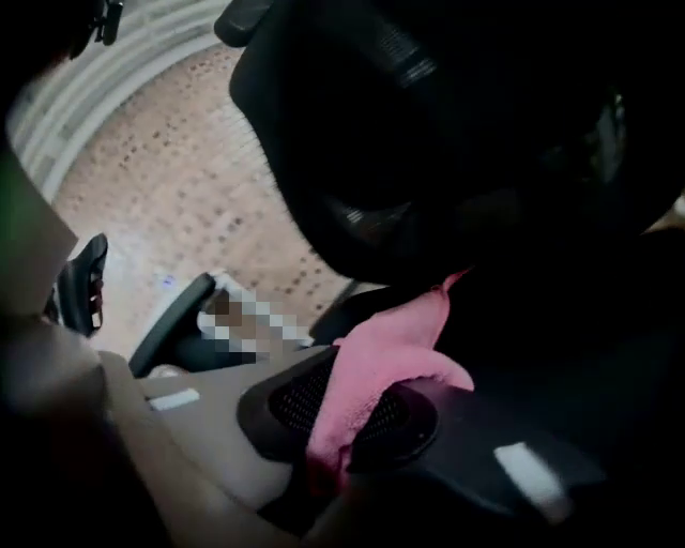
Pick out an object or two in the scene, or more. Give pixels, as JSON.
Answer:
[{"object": "cloth", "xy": [391, 352]}]

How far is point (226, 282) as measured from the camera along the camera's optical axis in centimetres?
70.9

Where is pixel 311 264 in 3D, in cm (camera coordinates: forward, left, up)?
(101.5, 20.7, 2.8)

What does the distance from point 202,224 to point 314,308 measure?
845mm

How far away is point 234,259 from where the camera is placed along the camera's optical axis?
807 mm

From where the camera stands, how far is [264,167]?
31.86 inches

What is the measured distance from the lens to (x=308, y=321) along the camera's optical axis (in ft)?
3.449

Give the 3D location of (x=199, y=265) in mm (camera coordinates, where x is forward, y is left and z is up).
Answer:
(719, 801, 18)

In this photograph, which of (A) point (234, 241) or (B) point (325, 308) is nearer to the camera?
(A) point (234, 241)

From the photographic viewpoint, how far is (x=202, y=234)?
2.325 ft

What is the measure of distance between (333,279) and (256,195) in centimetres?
71.3

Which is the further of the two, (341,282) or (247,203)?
(341,282)

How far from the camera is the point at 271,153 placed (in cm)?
19.2

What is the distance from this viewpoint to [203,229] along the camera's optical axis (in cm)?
70.7

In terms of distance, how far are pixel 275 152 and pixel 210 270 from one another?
2.876 feet

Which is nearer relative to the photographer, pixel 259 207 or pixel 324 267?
pixel 259 207

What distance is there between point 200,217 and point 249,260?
372 mm

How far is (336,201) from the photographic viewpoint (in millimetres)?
192
